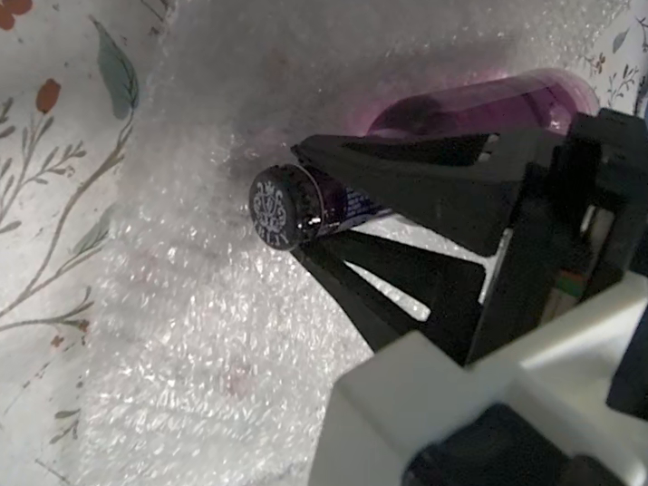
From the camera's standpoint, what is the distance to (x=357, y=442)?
10.9 cm

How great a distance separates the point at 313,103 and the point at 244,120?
0.125 feet

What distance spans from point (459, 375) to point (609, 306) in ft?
0.191

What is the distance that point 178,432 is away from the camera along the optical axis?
0.248 meters

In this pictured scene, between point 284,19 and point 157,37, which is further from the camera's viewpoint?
point 284,19

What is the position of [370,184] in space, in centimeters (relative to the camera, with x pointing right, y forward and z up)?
(1.3, 18.9, 1.8)

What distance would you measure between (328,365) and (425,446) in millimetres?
205

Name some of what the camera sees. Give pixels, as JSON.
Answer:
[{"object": "bottle", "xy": [486, 108]}]

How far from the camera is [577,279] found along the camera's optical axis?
167 mm

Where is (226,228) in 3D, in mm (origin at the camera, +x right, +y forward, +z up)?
(-39, 236, 6)

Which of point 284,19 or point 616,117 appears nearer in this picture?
point 616,117

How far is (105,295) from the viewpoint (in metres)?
0.204

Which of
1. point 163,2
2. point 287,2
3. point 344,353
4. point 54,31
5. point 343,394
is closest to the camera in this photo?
point 343,394

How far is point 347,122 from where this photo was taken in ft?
0.890

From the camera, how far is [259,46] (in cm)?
22.2

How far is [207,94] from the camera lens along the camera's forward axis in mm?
210

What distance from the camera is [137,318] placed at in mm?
217

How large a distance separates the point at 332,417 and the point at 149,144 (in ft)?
0.393
